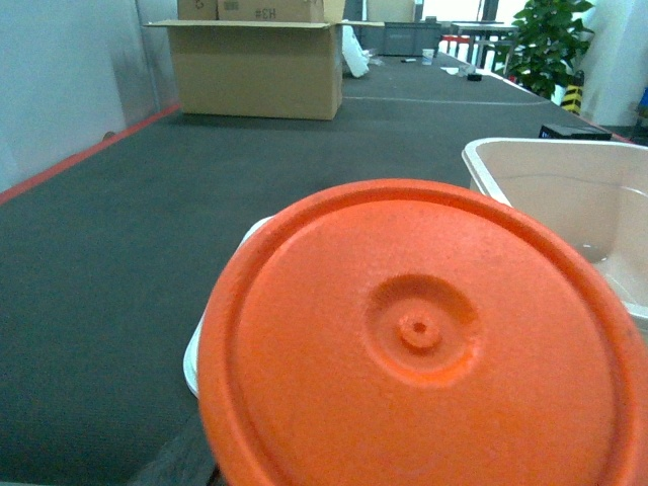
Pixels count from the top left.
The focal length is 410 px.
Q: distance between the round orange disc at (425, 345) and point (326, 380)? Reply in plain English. Somewhere around 1.9 centimeters.
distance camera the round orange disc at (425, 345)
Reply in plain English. About 7.4 centimeters.
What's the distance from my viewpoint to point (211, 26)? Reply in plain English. Depth: 104.0 centimeters.
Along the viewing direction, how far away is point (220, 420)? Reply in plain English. It's about 6.7 centimeters away.
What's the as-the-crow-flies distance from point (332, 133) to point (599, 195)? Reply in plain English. Roughly 70.8 centimeters in a straight line.
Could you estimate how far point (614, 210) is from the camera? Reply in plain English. Close to 49.7 centimeters.
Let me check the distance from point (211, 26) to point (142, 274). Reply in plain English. 81.4 centimeters
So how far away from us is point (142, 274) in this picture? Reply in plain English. 50.6 centimeters.
